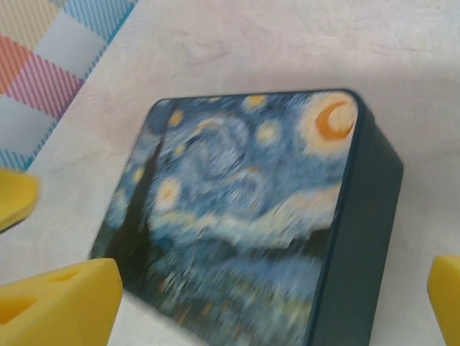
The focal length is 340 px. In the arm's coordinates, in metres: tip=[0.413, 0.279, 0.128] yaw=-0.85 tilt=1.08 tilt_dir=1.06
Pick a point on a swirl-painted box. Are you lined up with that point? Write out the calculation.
Swirl-painted box: at (248, 223)
Where the gripper would land if lowered vertically: (343, 293)
Gap right in the picture ≈ -0.039 m
Gap up in the picture ≈ 0.033 m
Picture right, in the arm's axes = (cos(yaw), sin(yaw)) = (cos(-0.85), sin(-0.85)) = (0.660, -0.751)
Picture up, in the arm's axes = (-sin(yaw), cos(yaw)) = (0.751, 0.660)
Move = gap right × picture right + gap up × picture up = -0.039 × (0.660, -0.751) + 0.033 × (0.751, 0.660) = (-0.001, 0.051) m
New position = tip + move = (0.413, 0.279) + (-0.001, 0.051) = (0.412, 0.330) m
Distance to move = √((-0.001)² + 0.051²) = 0.051 m
Lined up (within 0.02 m)? 0.051 ≥ 0.02, so no
